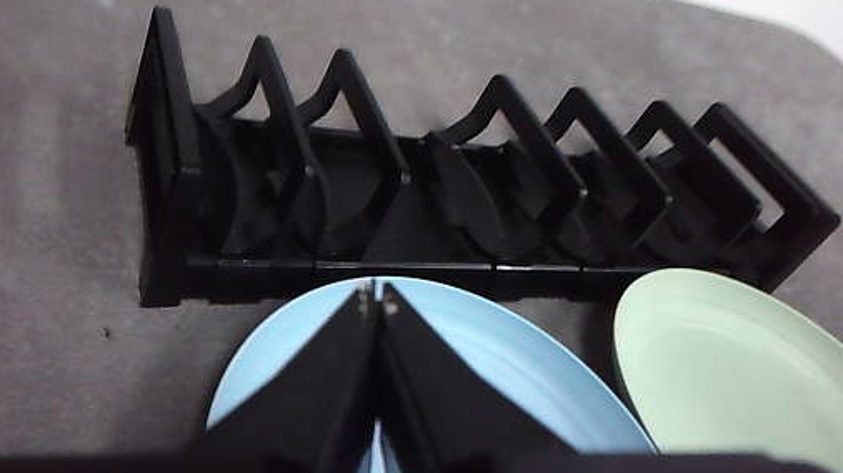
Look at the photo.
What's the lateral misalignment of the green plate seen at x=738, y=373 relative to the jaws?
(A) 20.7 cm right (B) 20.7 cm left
A
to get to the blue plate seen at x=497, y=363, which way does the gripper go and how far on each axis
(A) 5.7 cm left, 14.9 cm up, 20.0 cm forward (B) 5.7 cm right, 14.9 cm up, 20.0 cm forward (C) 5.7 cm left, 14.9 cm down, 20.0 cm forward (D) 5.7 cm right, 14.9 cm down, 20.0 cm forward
D
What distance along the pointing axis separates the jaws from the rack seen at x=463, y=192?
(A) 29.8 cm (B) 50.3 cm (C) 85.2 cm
A
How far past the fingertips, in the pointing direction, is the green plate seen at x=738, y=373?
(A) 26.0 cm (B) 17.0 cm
A
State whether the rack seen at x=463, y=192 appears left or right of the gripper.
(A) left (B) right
B
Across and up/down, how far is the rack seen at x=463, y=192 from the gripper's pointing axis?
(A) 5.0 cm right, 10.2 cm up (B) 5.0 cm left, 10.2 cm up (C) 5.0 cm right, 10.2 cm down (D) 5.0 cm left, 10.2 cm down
C
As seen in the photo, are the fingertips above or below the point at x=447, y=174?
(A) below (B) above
A
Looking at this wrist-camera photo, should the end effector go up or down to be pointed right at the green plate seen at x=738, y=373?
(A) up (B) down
B
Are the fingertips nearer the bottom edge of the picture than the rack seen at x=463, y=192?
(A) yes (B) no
A
